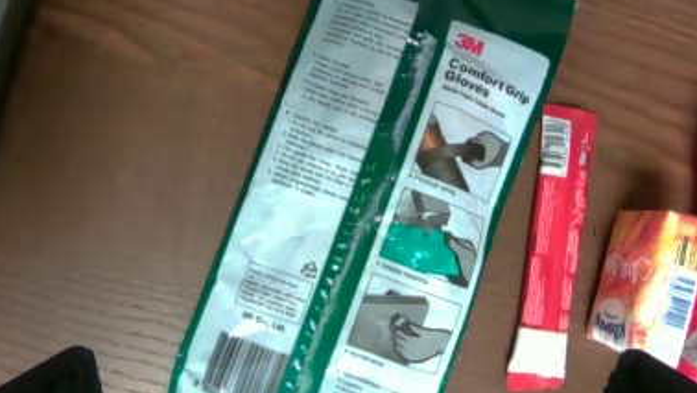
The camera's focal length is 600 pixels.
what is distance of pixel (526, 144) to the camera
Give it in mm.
Around 330 mm
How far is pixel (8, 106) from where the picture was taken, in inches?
Around 12.1 in
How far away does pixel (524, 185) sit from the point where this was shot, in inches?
Around 13.1 in
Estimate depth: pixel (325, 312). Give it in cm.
Around 30.8 cm
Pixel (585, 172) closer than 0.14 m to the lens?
No
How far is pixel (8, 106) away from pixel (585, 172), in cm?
Around 30.9 cm
